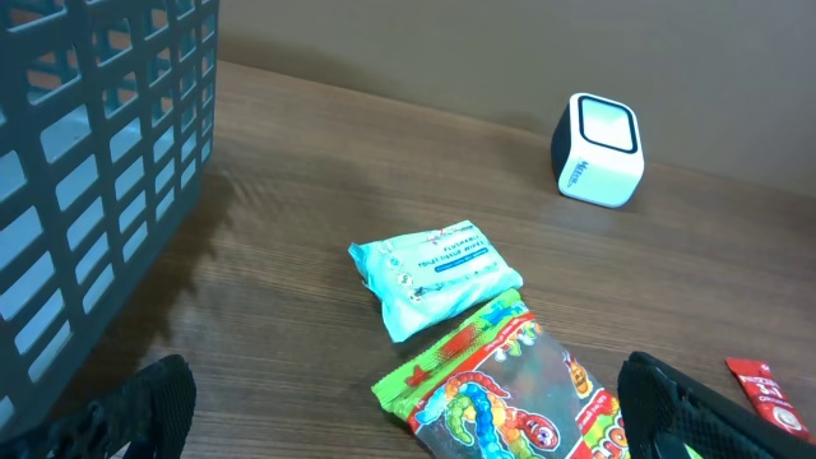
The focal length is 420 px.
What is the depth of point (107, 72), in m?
0.165
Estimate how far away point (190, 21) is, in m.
0.233
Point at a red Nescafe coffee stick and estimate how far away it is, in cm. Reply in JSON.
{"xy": [752, 370], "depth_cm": 33.5}
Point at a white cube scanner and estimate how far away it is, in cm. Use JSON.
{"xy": [596, 148], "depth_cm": 46.1}
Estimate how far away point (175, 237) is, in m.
0.309
